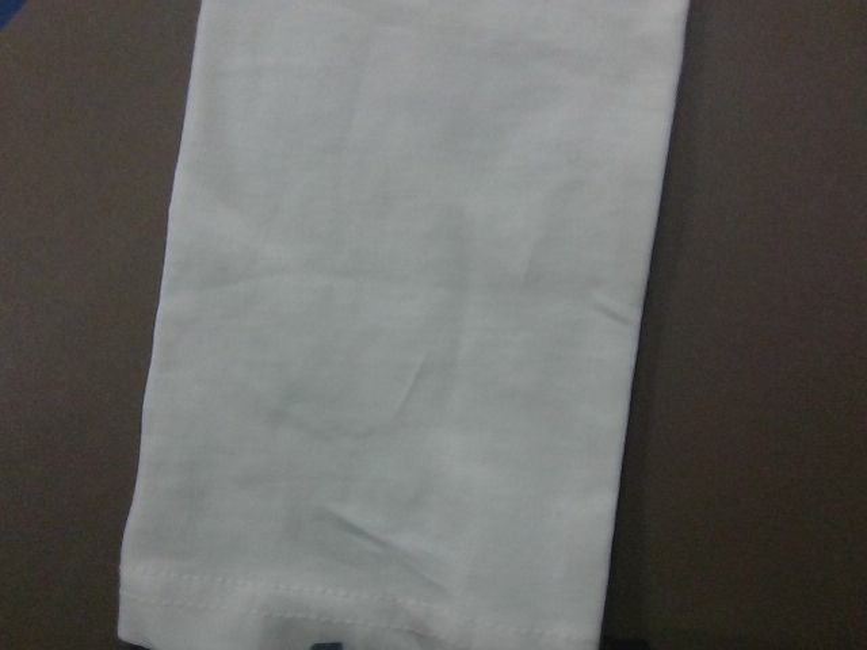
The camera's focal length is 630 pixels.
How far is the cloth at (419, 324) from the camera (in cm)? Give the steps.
Real size ≈ 12.3 cm
Edge pixels: (161, 289), (632, 354)
Size in the image = √((632 - 161)² + (354 - 289)²) = 475 px
Distance from the camera = focal length · real size / size in the image = 630 · 12.3 / 475 = 16.3 cm
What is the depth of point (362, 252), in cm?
16.3
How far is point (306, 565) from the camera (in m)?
0.158
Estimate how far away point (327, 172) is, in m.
0.166
